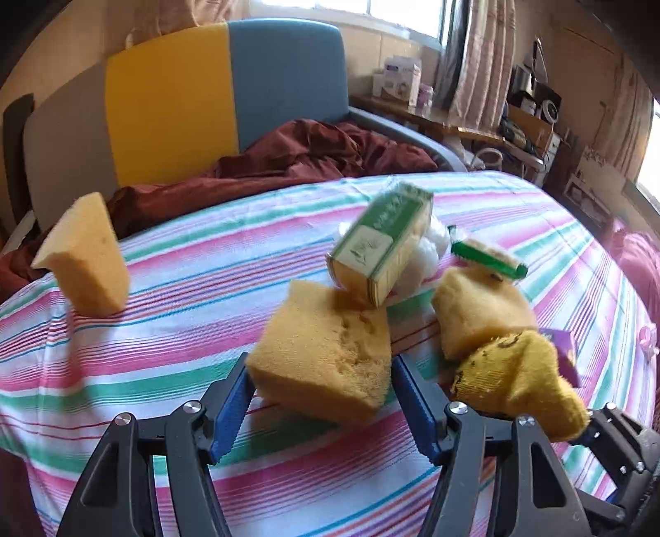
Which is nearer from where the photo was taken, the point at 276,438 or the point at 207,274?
the point at 276,438

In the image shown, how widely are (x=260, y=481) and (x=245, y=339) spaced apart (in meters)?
0.082

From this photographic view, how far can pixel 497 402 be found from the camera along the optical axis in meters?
0.089

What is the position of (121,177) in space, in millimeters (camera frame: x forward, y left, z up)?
(501, 579, 318)

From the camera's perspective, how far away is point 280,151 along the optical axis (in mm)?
362

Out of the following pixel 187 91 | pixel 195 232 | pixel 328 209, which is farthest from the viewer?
pixel 187 91

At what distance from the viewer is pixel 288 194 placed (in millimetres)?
261

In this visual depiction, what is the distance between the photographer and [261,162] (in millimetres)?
356

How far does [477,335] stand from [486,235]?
0.606ft

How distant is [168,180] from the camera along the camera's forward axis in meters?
0.585

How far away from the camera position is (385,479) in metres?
0.096

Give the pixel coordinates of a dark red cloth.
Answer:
[309, 152]

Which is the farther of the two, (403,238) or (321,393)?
(403,238)

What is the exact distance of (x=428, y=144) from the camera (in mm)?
508

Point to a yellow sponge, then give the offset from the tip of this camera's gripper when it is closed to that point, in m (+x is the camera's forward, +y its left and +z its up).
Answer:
(325, 355), offset (-0.023, -0.001, 0.006)

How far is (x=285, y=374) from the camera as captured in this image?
0.098 metres

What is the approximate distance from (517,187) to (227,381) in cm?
59.4

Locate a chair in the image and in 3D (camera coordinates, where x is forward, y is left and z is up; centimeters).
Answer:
[185,91], at (45.4, 37.4, 53.5)

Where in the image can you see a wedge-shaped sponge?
(86,260)

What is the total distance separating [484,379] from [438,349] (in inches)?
2.02

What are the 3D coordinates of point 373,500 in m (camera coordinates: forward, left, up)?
(0.088, -0.024, -0.101)
